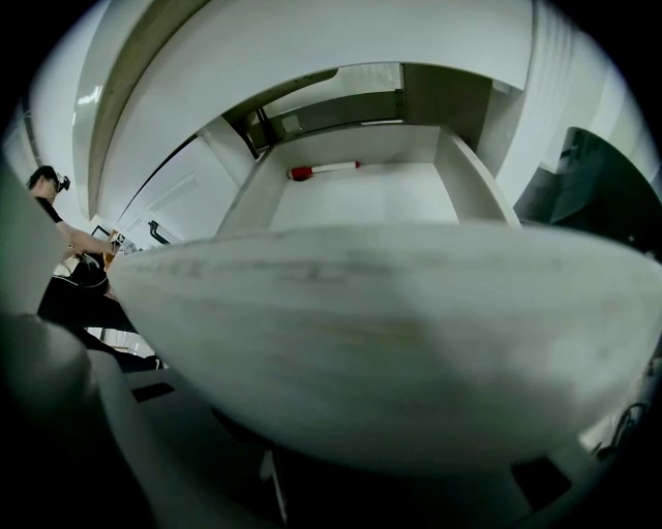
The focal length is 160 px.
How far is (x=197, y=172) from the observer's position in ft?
0.450
